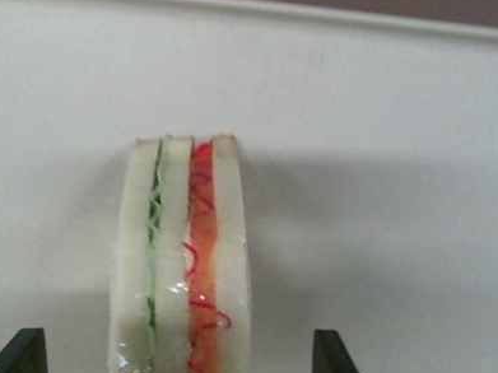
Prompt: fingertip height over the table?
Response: I'd estimate 8.0cm.

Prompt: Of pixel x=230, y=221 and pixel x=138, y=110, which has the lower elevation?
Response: It's pixel x=138, y=110.

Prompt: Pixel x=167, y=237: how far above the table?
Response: Its height is 6.9cm.

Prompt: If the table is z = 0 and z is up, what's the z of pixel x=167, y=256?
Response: Its height is 7.5cm.

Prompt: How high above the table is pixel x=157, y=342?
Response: It's 8.9cm up.

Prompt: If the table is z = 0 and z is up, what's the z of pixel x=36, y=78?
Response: Its height is 0.0cm.

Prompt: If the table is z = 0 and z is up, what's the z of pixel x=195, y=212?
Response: It's 5.7cm up.

